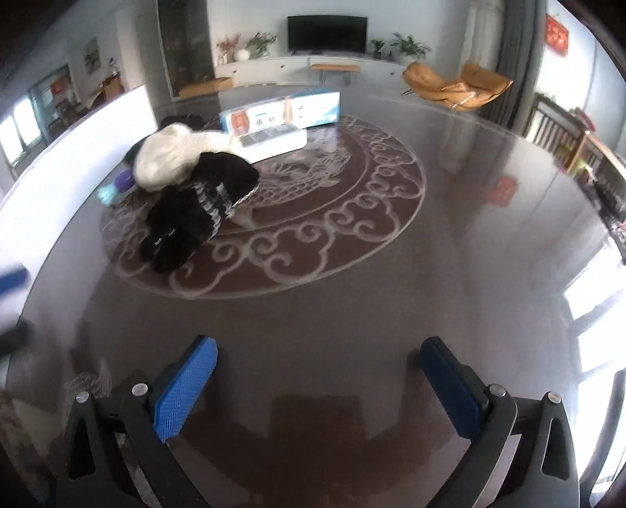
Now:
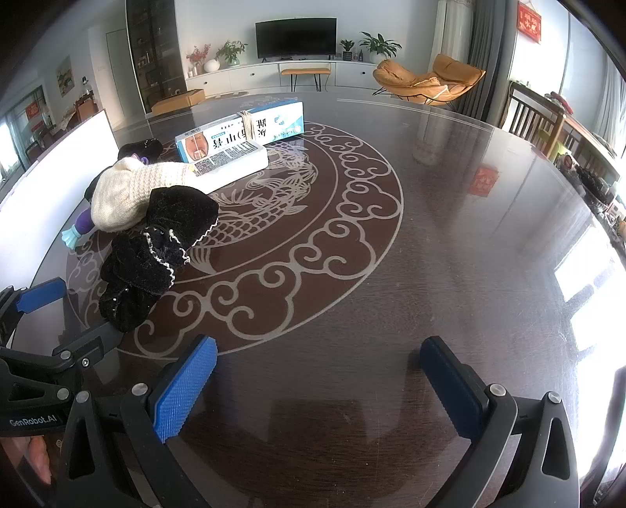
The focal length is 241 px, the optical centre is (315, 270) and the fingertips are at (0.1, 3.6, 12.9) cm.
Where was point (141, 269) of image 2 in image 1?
[189, 215]
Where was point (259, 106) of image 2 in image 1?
[299, 93]
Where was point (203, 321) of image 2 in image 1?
[241, 265]
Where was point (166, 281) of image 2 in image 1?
[211, 230]
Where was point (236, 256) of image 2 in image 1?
[275, 215]
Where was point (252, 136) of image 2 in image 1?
[290, 119]
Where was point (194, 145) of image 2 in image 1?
[237, 122]
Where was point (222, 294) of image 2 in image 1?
[260, 244]
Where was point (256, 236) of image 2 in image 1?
[293, 201]
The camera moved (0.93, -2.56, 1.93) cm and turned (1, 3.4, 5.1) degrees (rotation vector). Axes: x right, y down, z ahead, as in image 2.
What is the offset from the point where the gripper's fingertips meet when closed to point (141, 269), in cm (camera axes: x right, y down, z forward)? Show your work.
Same point in image 1: (189, 215)
Lens distortion: too large to triangulate
Estimated depth ≈ 10.4 cm
Right of the camera ≈ -9.3 cm
Down from the camera ≈ 0.0 cm
From the fingertips = (right, down, depth) - fingertips = (-9.3, 0.0, 10.4) - (0.1, 3.6, 12.9) = (-9.4, -3.6, -2.5) cm
Between the fingers? no
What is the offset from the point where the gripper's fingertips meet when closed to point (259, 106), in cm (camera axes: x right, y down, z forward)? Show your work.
Same point in image 1: (299, 93)
Lens distortion: too large to triangulate
Estimated depth ≈ 22.7 cm
Right of the camera ≈ -6.5 cm
Down from the camera ≈ -18.9 cm
From the fingertips = (right, down, depth) - fingertips = (-6.5, -18.9, 22.7) - (0.1, 3.6, 12.9) = (-6.6, -22.5, 9.8) cm
Between the fingers? no
